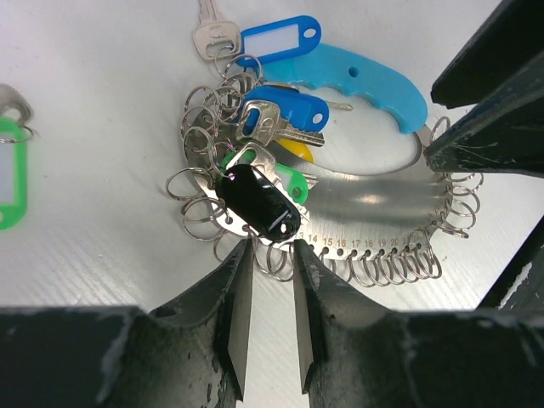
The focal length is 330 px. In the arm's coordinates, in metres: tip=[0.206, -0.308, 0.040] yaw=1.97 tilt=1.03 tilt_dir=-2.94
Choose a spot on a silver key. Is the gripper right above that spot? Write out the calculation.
Silver key: pixel (218, 31)
Where the gripper would land: (255, 245)
Gap right in the picture ≈ -0.023 m
Gap up in the picture ≈ 0.114 m
Picture right, in the arm's axes = (cos(yaw), sin(yaw)) = (cos(1.97), sin(1.97)) = (-0.389, 0.921)
Picture up, in the arm's axes = (-sin(yaw), cos(yaw)) = (-0.921, -0.389)
Move = gap right * picture right + gap up * picture up = -0.023 * (-0.389, 0.921) + 0.114 * (-0.921, -0.389) = (-0.096, -0.066) m
Goal = tip + move = (0.206, -0.308) + (-0.096, -0.066) = (0.110, -0.374) m
Length of the move = sqrt((-0.096)^2 + (-0.066)^2) = 0.116 m
Lined up (within 0.02 m)? 0.116 >= 0.02, so no
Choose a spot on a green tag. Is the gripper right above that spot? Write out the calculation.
Green tag: pixel (12, 153)
Where the gripper would land: (255, 245)
Gap right in the picture ≈ -0.110 m
Gap up in the picture ≈ 0.040 m
Picture right, in the arm's axes = (cos(yaw), sin(yaw)) = (cos(1.97), sin(1.97)) = (-0.389, 0.921)
Picture up, in the arm's axes = (-sin(yaw), cos(yaw)) = (-0.921, -0.389)
Move = gap right * picture right + gap up * picture up = -0.110 * (-0.389, 0.921) + 0.040 * (-0.921, -0.389) = (0.006, -0.117) m
Goal = tip + move = (0.206, -0.308) + (0.006, -0.117) = (0.212, -0.425) m
Length of the move = sqrt(0.006^2 + (-0.117)^2) = 0.117 m
Lined up (within 0.02 m)? 0.117 >= 0.02, so no
